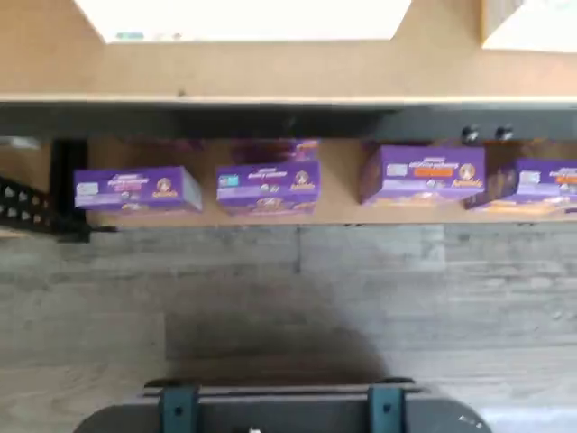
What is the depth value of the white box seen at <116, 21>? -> ~0.247 m
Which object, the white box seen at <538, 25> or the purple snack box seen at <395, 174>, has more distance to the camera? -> the purple snack box
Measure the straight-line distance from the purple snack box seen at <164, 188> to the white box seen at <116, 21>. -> ~0.479 m
